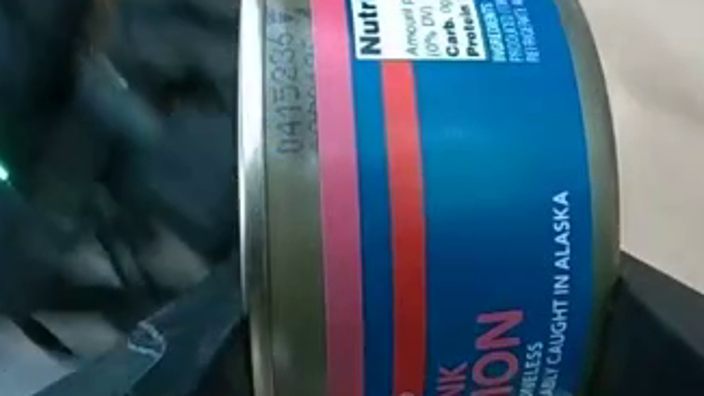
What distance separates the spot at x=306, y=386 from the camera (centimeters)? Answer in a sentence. The depth of the spot at x=306, y=386 is 8.5 cm.
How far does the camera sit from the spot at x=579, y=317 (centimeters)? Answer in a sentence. The scene depth at the spot at x=579, y=317 is 8.8 cm.
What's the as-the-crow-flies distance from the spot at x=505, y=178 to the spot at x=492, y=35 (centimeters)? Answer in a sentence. In the real scene, the spot at x=505, y=178 and the spot at x=492, y=35 are separated by 1.9 cm, point to point.
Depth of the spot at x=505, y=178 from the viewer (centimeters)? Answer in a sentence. Along the camera's viewing axis, the spot at x=505, y=178 is 8.3 cm out.
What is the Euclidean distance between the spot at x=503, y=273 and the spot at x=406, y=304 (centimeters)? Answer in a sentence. The actual distance between the spot at x=503, y=273 and the spot at x=406, y=304 is close to 1.2 cm.
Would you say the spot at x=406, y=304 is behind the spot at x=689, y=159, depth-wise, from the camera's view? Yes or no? no
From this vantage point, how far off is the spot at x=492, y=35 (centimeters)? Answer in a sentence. Along the camera's viewing axis, the spot at x=492, y=35 is 8.9 cm out.
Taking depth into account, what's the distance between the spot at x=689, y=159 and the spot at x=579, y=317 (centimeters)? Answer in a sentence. The spot at x=689, y=159 and the spot at x=579, y=317 sit about 30.3 cm from each other.
